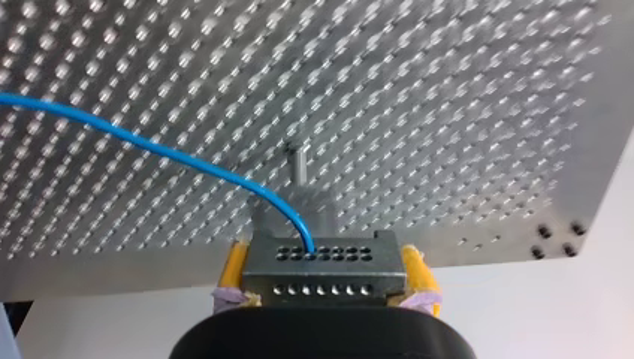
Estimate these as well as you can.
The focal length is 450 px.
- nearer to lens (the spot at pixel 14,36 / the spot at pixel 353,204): spot at pixel 14,36
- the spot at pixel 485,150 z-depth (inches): 13.3
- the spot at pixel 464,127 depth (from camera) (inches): 12.6
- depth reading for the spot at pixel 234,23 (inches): 10.6
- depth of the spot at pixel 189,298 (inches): 28.3
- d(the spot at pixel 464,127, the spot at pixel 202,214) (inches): 8.4
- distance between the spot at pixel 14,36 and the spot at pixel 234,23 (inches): 5.2
